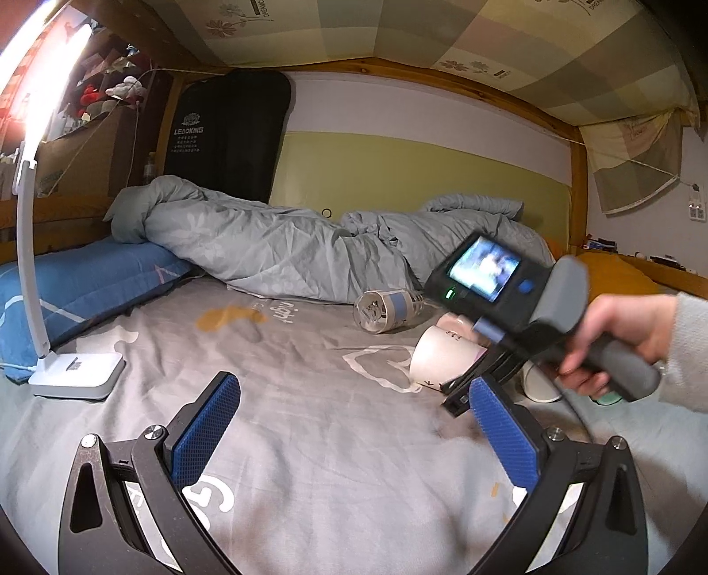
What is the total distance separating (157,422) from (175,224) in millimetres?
529

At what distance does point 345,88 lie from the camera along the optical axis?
2.917ft

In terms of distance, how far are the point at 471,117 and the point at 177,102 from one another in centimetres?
131.1

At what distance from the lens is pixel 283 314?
518mm

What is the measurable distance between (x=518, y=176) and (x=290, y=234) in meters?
1.086

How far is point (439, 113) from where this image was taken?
3.061 ft

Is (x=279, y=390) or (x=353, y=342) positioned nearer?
(x=279, y=390)

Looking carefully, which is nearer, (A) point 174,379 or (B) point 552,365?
(B) point 552,365

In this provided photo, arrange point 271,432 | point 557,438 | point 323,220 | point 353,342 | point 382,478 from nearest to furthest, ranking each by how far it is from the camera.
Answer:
point 557,438 < point 382,478 < point 271,432 < point 353,342 < point 323,220

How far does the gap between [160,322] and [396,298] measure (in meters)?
0.431

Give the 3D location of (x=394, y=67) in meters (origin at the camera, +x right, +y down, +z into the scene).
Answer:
(0.174, -0.944, 0.826)

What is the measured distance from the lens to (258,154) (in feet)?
2.976

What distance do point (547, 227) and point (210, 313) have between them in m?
1.437

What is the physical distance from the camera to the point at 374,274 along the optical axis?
0.666m

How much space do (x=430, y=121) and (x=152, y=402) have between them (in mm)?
1239

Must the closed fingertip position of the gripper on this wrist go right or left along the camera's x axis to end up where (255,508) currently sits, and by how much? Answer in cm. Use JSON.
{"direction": "left", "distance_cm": 6.2}

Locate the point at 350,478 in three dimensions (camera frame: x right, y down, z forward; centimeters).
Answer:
(-0.1, 13.7, 17.1)

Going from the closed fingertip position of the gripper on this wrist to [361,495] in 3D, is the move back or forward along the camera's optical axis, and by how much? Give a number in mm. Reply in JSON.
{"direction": "forward", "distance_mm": 24}

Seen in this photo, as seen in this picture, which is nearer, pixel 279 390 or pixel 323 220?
pixel 279 390

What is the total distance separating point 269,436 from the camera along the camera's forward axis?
0.659ft

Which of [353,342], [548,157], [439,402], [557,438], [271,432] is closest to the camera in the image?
[557,438]

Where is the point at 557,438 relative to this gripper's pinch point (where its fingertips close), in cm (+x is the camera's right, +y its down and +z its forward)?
(6.4, 0.9, -7.3)

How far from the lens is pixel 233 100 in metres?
0.802

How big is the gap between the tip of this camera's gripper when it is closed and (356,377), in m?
0.211

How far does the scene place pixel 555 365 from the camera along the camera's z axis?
148 mm

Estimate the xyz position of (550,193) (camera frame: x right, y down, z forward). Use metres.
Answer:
(1.001, -0.517, 1.035)

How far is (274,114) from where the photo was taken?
85.9cm
